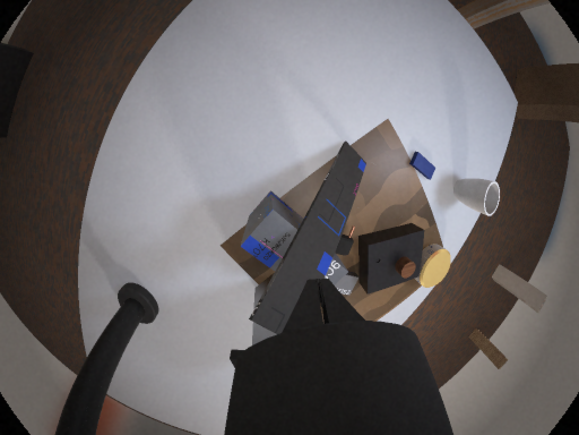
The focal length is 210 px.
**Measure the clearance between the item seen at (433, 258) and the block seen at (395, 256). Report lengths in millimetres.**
Approx. 9 mm

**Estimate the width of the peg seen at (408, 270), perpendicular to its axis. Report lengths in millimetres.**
Approx. 29 mm

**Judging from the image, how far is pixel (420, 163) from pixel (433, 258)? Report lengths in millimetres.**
Approx. 172 mm

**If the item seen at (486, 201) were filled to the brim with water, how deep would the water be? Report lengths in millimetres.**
Approx. 78 mm

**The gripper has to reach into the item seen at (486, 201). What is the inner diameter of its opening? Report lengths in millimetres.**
Approx. 54 mm

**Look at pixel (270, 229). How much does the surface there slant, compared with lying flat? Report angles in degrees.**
Approx. 0°

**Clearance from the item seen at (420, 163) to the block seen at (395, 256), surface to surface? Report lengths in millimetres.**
Approx. 82 mm

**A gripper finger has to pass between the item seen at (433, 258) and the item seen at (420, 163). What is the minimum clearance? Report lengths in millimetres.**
Approx. 128 mm

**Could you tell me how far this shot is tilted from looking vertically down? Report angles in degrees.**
Approx. 18°

